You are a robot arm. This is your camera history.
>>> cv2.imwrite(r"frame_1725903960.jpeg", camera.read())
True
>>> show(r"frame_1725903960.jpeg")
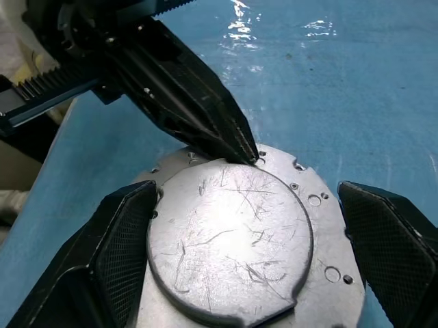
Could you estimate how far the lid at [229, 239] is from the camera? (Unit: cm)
8.3 cm
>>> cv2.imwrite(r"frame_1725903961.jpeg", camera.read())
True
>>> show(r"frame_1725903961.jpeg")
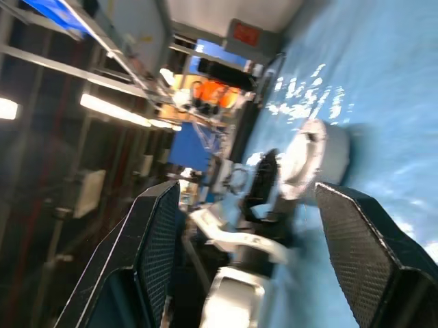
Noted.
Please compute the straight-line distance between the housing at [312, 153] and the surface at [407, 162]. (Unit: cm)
8.3 cm
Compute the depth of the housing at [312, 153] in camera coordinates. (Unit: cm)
26.1 cm
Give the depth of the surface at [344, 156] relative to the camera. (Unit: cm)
25.1 cm
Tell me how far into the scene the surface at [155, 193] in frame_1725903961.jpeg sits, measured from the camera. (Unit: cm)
8.4 cm
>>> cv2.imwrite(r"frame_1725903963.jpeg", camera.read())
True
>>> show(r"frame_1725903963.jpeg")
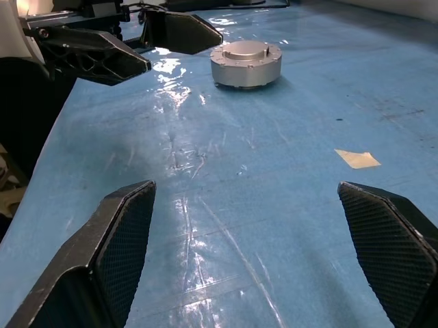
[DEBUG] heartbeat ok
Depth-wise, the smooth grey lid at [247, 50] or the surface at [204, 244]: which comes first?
The surface at [204, 244]
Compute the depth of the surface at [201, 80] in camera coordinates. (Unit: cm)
39.0 cm
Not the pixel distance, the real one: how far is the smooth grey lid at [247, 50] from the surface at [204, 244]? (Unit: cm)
26.2 cm
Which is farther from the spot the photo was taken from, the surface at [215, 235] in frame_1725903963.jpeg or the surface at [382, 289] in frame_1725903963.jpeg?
The surface at [215, 235] in frame_1725903963.jpeg
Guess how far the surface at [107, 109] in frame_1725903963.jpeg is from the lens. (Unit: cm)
34.8 cm
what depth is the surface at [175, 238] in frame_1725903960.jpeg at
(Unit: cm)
8.4 cm
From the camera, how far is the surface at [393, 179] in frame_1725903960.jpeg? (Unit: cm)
16.1 cm
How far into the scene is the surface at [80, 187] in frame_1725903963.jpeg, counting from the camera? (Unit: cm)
23.3 cm
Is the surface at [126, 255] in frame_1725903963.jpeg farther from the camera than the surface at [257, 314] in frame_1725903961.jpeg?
No
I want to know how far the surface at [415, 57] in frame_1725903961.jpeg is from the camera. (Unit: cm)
21.7 cm
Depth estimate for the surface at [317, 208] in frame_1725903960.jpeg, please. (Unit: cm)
9.3 cm
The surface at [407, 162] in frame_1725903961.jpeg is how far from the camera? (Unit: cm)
19.2 cm
